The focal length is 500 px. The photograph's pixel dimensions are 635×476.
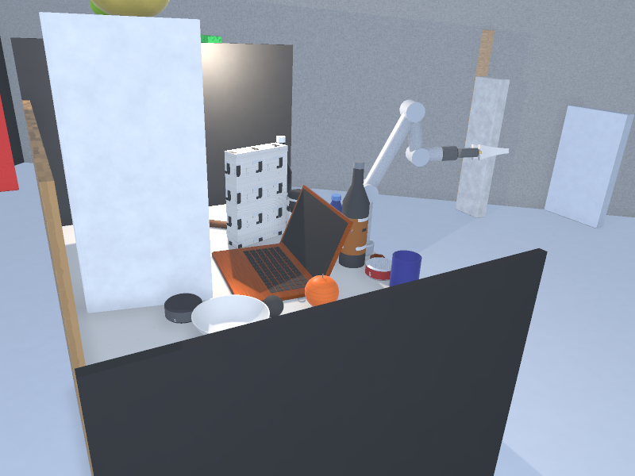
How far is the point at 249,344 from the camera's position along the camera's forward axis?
2.352ft

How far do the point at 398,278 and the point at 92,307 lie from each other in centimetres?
74.3

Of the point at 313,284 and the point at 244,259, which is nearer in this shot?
the point at 313,284

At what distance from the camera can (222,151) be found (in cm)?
180.3

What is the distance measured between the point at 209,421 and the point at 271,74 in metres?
1.36

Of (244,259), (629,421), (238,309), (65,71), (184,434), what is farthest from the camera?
(629,421)

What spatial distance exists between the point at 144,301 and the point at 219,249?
364 millimetres

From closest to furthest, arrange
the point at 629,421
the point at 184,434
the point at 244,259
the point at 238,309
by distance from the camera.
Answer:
the point at 184,434, the point at 238,309, the point at 244,259, the point at 629,421

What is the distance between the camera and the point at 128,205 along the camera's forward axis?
3.548ft

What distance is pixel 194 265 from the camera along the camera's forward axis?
3.869ft

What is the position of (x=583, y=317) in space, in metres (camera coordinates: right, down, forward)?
(1.327, 0.397, 2.482)

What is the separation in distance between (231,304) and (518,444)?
45.94 inches

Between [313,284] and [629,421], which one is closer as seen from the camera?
[313,284]

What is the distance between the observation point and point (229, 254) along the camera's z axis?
4.745 ft

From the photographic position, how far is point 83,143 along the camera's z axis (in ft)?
3.31

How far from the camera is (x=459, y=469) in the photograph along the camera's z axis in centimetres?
115.9

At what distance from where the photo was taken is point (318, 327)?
773mm

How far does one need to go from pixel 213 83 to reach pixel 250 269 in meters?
0.72

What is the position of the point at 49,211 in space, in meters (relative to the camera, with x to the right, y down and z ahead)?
(-0.407, -0.040, 0.758)

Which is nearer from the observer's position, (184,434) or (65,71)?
(184,434)

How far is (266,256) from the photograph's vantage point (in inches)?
56.74

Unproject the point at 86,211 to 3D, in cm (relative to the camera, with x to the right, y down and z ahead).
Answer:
(-49.2, -5.7, 106.0)

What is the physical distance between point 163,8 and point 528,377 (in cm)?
185.8
